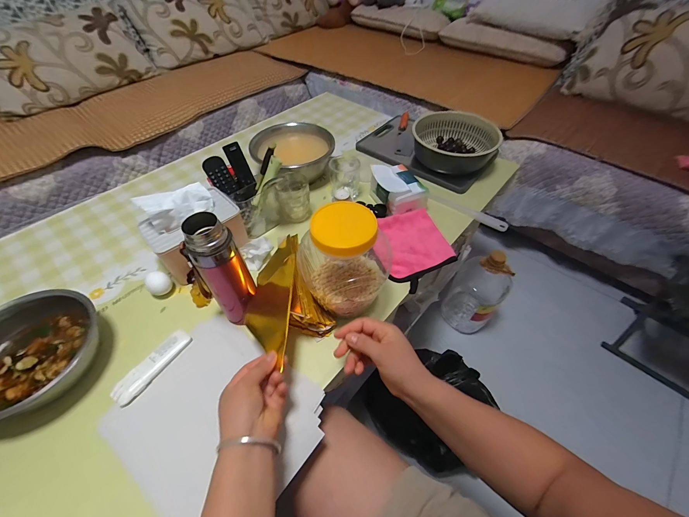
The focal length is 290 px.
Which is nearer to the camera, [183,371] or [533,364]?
[183,371]

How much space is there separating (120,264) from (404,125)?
84.7 centimetres

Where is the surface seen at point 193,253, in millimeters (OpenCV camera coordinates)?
(-202, -6, 395)

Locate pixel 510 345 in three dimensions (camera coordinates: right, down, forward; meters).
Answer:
(0.783, 0.409, 1.394)

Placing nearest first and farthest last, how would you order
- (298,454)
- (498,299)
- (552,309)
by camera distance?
(298,454)
(498,299)
(552,309)

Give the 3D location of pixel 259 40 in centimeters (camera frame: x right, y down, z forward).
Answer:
(-49.7, -127.3, 172.1)

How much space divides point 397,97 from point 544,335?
124.3 centimetres

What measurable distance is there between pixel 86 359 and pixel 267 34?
6.395ft

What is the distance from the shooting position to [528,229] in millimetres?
1149

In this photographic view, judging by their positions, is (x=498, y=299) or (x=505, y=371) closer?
(x=498, y=299)

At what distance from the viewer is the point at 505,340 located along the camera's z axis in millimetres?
1406

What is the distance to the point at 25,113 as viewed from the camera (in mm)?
1184

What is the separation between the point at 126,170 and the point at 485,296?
140.1 cm

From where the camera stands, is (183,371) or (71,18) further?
(71,18)

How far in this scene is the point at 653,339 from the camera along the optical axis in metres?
1.058

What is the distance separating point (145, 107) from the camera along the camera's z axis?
1205 millimetres

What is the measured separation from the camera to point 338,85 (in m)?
1.456

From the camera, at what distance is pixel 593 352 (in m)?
1.194

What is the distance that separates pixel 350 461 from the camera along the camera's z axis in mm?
446

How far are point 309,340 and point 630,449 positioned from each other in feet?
4.815

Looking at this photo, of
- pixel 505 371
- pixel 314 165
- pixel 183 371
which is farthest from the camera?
pixel 505 371

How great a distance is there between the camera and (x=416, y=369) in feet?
1.234

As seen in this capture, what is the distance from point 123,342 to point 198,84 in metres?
1.304
